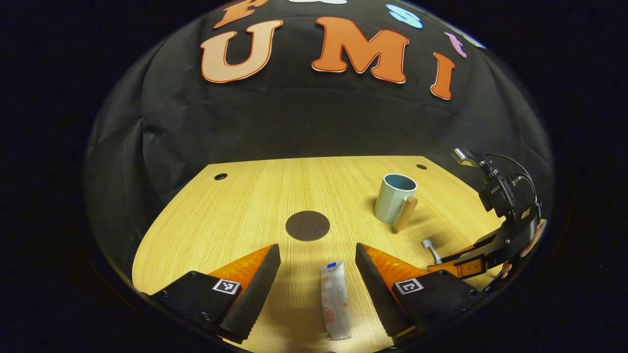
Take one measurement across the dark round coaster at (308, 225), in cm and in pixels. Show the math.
Physical span ≈ 8.3 cm
Edges: (285, 226), (329, 226)
Apparent span = 329 − 285 = 44 px
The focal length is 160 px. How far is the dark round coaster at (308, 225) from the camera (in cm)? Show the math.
Depth = focal length × physical span ÷ apparent span = 160 × 8.3 ÷ 44 = 30.2 cm
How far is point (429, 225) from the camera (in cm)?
25.5
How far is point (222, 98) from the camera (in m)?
0.416
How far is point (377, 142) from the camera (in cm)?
60.4
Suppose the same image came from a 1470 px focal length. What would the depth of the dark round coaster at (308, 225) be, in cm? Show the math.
Depth = focal length × physical span ÷ apparent span = 1470 × 8.3 ÷ 44 = 277.3 cm
